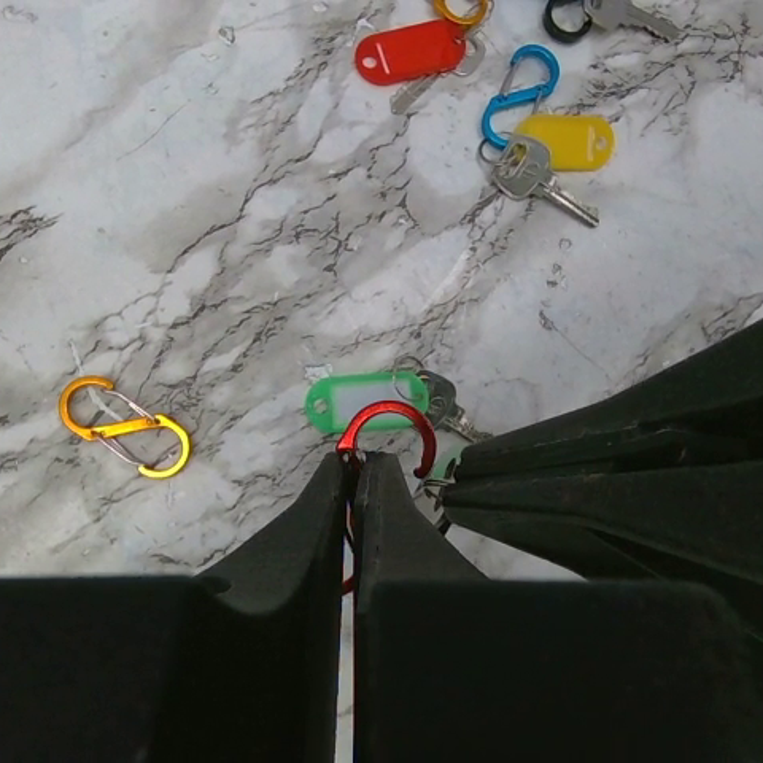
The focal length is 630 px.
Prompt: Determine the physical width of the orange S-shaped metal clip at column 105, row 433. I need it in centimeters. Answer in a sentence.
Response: It measures about 1.9 cm.

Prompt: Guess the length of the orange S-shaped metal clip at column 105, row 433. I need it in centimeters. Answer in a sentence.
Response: It's 5.1 cm long.

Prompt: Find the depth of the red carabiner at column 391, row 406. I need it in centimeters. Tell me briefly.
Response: 15.2 cm or so.

